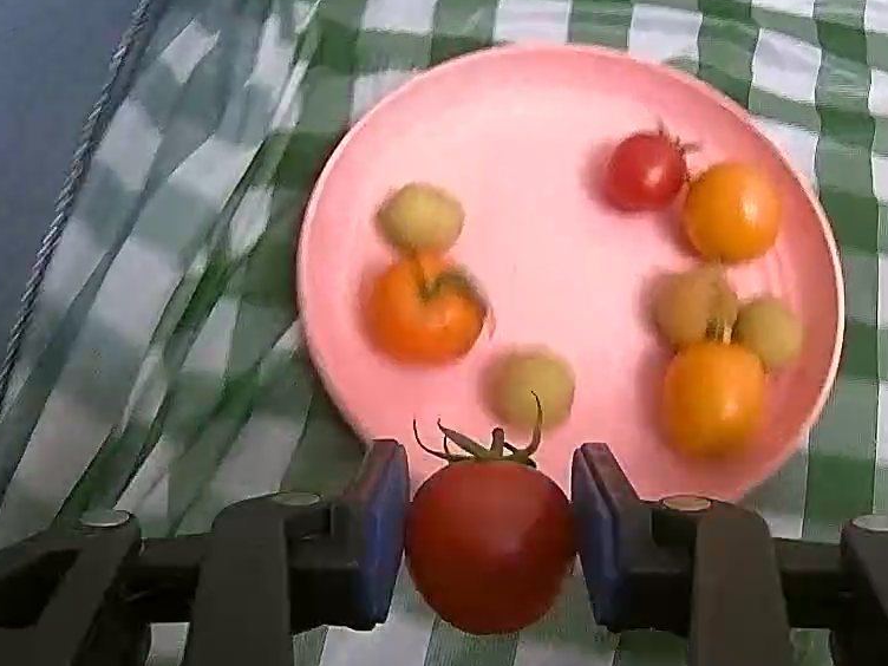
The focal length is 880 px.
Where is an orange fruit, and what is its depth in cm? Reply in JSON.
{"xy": [713, 397], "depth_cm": 28.0}
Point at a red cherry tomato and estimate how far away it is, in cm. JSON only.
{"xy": [645, 170], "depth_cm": 32.9}
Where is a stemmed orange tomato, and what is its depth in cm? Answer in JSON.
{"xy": [426, 306], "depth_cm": 28.6}
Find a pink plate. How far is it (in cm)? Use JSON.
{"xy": [572, 99], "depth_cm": 35.6}
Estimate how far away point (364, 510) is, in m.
0.107
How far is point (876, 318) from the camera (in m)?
0.331
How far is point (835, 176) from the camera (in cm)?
36.5
